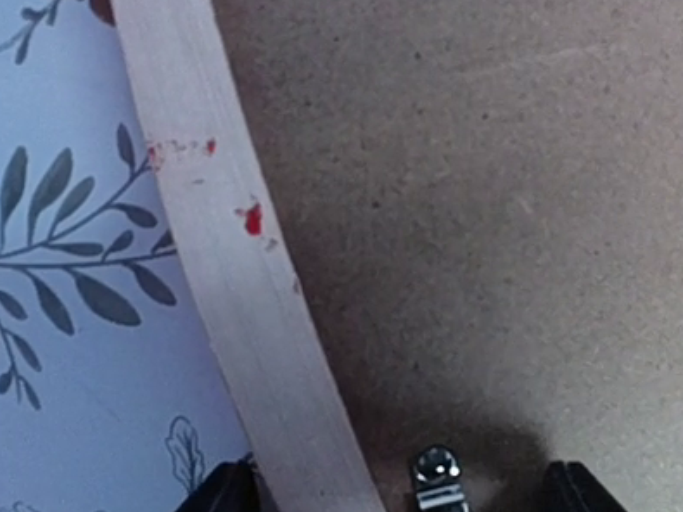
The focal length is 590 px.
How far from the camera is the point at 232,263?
0.08m

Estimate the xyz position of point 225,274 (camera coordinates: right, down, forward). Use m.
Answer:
(-0.016, 0.003, 0.082)

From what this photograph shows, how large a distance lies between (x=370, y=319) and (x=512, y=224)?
0.101 ft

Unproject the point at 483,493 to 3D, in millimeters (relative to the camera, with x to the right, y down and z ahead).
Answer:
(26, 45, 103)

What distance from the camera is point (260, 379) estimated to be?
3.25 inches

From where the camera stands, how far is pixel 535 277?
0.340 feet

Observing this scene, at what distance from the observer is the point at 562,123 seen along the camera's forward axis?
0.10 meters

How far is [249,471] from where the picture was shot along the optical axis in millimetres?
100

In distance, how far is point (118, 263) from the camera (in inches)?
3.97

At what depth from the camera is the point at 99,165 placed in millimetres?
100

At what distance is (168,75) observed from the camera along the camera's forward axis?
0.08 metres

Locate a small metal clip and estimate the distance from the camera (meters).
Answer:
[438,500], 0.100 meters

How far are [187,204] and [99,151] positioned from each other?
0.03 m

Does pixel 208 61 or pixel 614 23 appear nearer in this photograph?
pixel 208 61

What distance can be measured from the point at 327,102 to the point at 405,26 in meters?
0.02

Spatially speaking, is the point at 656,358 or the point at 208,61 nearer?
the point at 208,61

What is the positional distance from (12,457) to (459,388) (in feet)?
0.28
